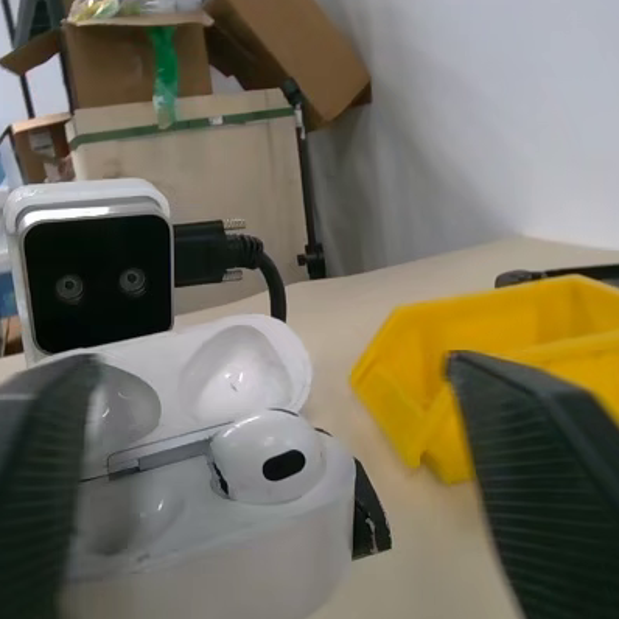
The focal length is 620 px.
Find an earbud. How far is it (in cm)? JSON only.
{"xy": [268, 458], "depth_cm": 9.8}
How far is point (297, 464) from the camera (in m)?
0.098
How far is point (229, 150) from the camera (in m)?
1.059
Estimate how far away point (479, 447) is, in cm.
9.1
